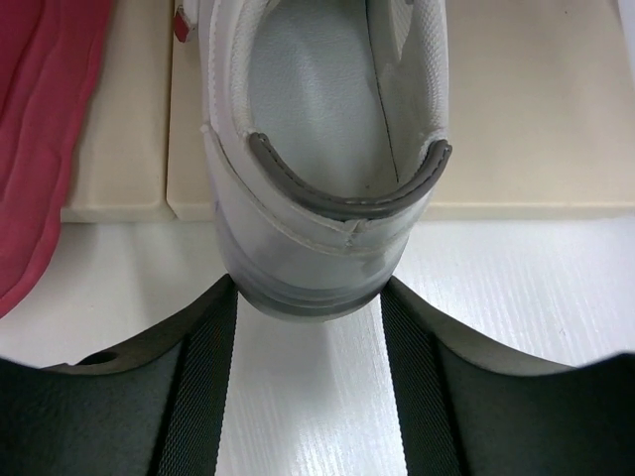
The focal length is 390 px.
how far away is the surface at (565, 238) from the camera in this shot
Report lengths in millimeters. 206 mm
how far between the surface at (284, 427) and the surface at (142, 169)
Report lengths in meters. 0.128 m
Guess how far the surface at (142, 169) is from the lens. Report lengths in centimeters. 15.8 cm
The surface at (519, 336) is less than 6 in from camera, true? No
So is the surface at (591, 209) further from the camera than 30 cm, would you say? No
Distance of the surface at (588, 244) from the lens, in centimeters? 20.7 cm
